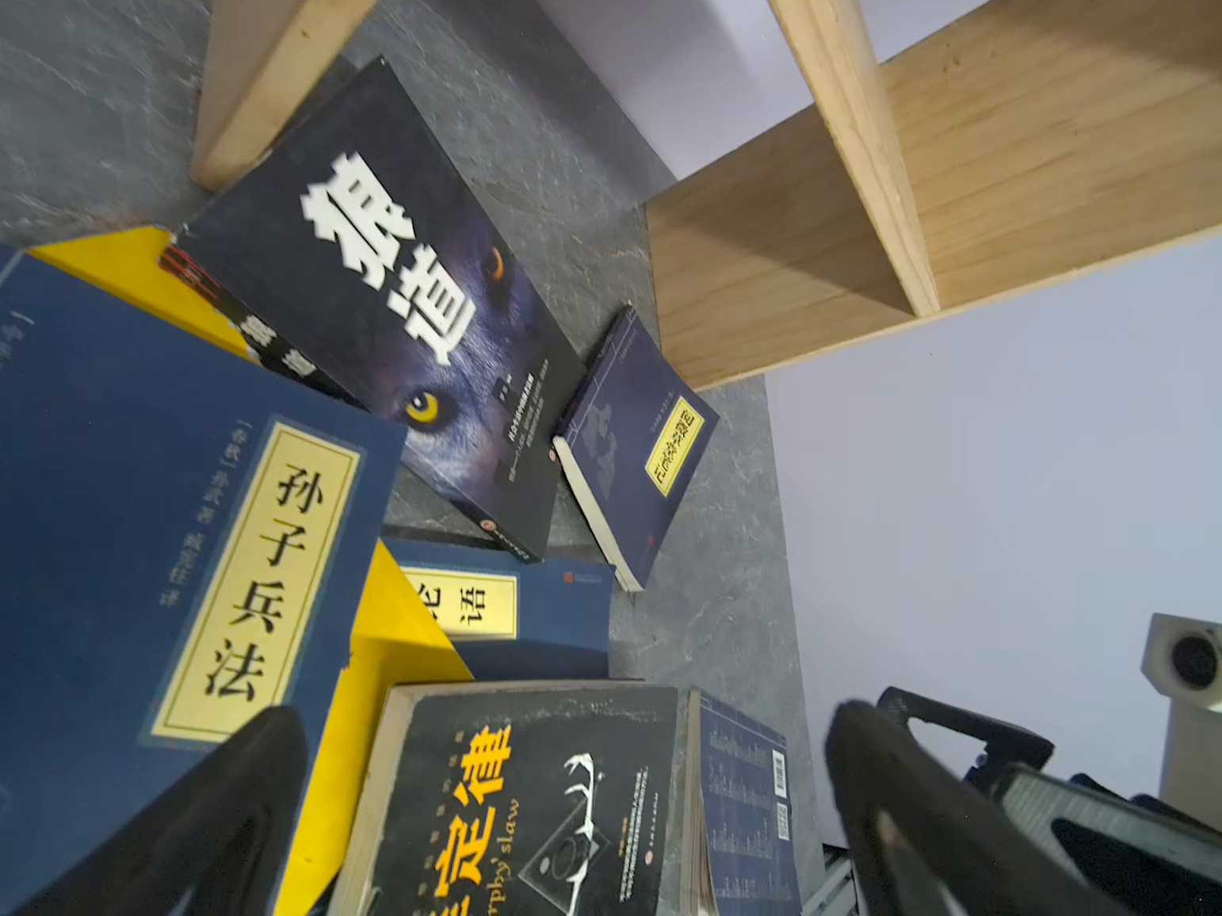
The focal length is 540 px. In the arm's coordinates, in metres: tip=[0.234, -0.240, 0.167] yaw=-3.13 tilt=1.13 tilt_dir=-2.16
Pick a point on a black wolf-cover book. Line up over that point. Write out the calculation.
Black wolf-cover book: at (393, 295)
Going straight down, the gripper lands at: (241, 708)
Error right in the picture ≈ 0.037 m
Error up in the picture ≈ 0.165 m
Picture right, in the arm's axes = (cos(yaw), sin(yaw)) = (cos(-3.13), sin(-3.13)) = (-1.000, -0.012)
Picture up, in the arm's axes = (-sin(yaw), cos(yaw)) = (0.012, -1.000)
Move = error right · picture right + error up · picture up = 0.037 · (-1.000, -0.012) + 0.165 · (0.012, -1.000) = (-0.035, -0.165) m
Target = tip + move = (0.234, -0.240) + (-0.035, -0.165) = (0.199, -0.405) m
Length of the move = √((-0.035)² + (-0.165)²) = 0.169 m
Lined up to begin with (within 0.02 m)? 0.169 ≥ 0.02, so no
